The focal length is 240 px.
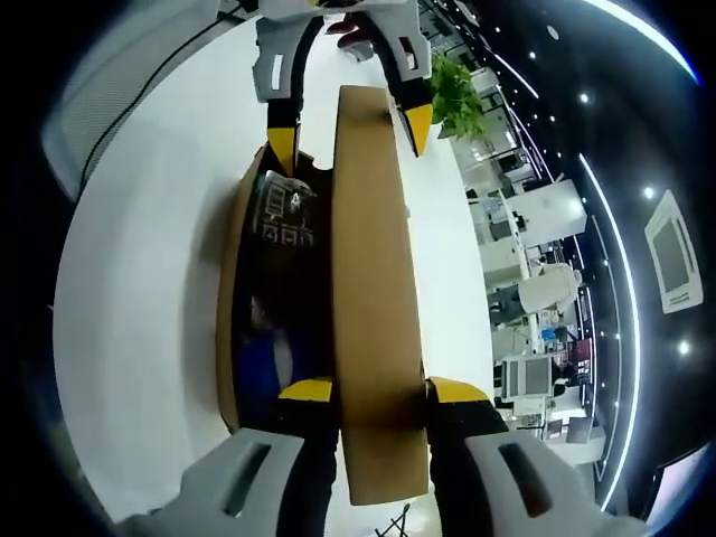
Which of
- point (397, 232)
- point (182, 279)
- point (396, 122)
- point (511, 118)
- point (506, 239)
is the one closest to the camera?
point (397, 232)

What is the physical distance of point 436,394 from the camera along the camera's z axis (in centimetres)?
8.9

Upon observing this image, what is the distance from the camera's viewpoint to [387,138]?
0.144 metres

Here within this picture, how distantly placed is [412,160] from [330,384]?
72.0 cm

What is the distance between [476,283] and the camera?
2.761 feet

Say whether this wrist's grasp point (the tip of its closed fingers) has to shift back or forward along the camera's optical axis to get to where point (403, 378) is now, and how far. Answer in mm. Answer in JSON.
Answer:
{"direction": "back", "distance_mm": 29}

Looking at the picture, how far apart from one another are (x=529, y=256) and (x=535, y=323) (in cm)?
266.6

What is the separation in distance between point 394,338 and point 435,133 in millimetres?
1220

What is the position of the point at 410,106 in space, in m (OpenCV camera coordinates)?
(0.025, -0.117, 0.135)

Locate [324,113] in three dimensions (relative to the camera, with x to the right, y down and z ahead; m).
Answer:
(-0.108, -0.346, 0.418)

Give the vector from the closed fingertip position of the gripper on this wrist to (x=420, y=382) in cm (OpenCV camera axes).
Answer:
(0.9, -0.5, -2.9)

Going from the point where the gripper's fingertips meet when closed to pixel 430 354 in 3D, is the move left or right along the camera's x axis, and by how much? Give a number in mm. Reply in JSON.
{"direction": "right", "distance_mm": 112}

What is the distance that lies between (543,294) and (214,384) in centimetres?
273.1

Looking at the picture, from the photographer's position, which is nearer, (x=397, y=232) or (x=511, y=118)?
(x=397, y=232)

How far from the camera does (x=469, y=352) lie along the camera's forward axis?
2.166ft

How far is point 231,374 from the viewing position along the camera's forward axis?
0.155m

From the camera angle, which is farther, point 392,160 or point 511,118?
point 511,118

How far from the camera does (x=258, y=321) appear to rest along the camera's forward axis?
188 millimetres

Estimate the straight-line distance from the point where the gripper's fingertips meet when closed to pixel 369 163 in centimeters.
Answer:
12.5

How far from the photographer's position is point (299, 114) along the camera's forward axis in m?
0.131

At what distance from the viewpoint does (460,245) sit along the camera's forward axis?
79.8 centimetres

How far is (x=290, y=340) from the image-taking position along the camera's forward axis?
207 millimetres

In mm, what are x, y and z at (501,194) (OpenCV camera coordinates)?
(1980, -1234, 3157)

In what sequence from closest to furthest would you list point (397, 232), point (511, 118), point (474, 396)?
point (474, 396) < point (397, 232) < point (511, 118)

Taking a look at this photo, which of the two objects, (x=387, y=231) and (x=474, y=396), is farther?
(x=387, y=231)

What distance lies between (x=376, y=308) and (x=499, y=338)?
3.076 meters

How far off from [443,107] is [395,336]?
2.539 feet
